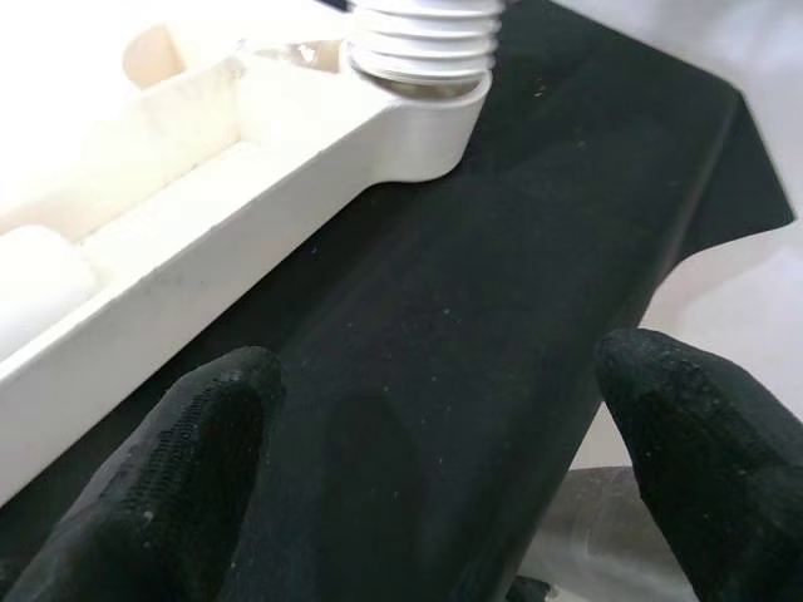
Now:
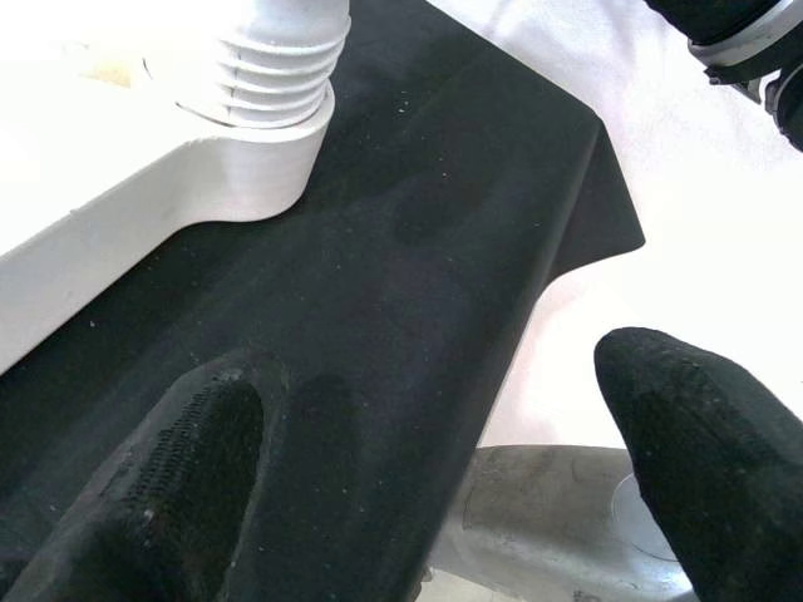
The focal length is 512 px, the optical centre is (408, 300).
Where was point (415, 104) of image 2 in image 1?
[553, 87]
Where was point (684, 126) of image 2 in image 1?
out of view
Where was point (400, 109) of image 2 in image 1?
[539, 93]
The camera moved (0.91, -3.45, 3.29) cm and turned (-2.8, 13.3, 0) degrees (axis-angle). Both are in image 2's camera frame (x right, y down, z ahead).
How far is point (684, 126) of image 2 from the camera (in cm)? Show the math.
Match in image 1: out of view, so can't triangulate
Depth by eye: about 36.6 cm
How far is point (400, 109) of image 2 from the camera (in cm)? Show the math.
Match in image 1: (539, 93)
Lens distortion: small
Without the rotation = (539, 93) rotated by (2.8, -13.3, 0) degrees = (419, 70)
Disparity in y = 70 - 109 = -39 px
Pixels from centre = 70 - 300 = -230 px
Depth = (focal length * move down - pixels from centre * move ahead) / disparity = (512 * (-3.45) - (-230) * 3.29) / (-39) = (-1766.4 - (-756.7)) / (-39) = -1009.7 / (-39) = 25.9 cm
